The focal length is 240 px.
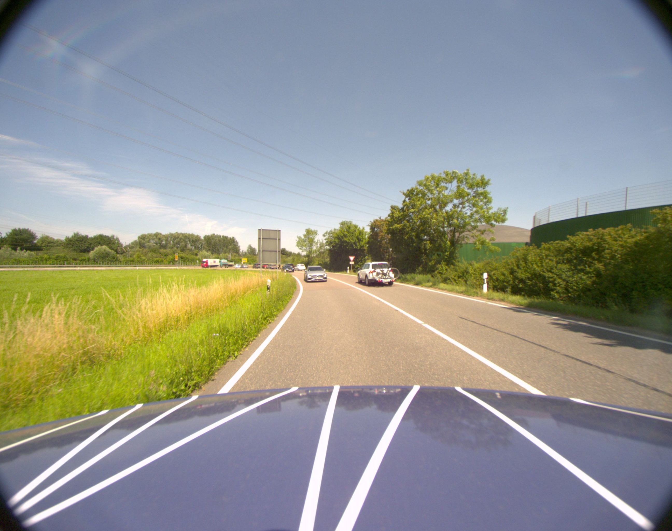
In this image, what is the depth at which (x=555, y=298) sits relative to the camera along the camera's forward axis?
819 cm

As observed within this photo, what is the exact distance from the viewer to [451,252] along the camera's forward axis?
16945 millimetres

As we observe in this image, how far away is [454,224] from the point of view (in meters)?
16.4

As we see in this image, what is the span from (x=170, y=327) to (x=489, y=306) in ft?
31.4

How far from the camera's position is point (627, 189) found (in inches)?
601

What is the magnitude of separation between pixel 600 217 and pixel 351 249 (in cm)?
2489

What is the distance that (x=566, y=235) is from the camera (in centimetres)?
1846

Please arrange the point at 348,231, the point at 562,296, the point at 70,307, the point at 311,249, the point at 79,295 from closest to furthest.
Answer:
1. the point at 562,296
2. the point at 70,307
3. the point at 79,295
4. the point at 348,231
5. the point at 311,249

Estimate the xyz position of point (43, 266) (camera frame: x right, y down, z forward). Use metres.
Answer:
(-90.05, -0.63, 72.46)

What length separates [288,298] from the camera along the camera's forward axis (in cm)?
1053

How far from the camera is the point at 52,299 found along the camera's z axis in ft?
55.9

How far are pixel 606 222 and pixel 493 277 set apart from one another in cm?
1197

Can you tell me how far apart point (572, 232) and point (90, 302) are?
35212mm

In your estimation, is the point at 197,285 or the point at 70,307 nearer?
the point at 70,307

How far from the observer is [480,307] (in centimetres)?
841

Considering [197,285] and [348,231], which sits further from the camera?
[348,231]

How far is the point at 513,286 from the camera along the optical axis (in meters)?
10.1

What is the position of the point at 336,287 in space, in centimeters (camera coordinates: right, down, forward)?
(-6, 139, 1723)

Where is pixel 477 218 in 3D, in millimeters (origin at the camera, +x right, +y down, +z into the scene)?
(8541, -2985, 14368)

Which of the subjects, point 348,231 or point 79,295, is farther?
point 348,231

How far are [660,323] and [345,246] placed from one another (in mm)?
33388

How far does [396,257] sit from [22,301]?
2933 cm

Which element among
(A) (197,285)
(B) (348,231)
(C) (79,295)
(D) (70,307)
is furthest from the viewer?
(B) (348,231)
